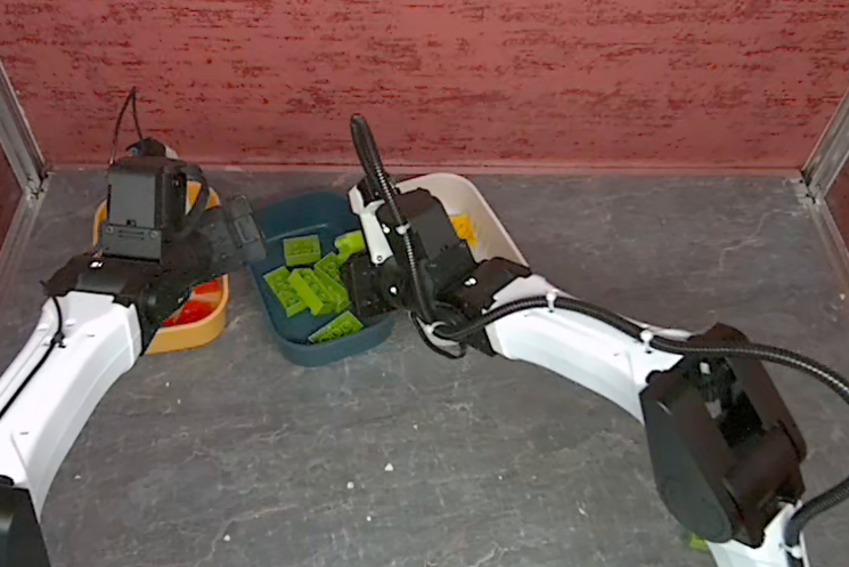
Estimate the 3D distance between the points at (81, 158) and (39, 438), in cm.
84.9
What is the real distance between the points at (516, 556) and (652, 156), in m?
0.66
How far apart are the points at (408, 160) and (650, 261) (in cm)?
38.8
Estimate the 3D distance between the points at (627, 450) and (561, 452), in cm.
7.8
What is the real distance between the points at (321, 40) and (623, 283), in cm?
52.0
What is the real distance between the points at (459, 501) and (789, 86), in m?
0.74
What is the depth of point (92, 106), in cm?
118.9
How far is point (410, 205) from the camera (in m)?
0.77
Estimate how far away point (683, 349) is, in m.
0.58
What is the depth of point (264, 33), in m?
1.08
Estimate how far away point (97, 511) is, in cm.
90.9
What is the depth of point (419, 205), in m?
0.76
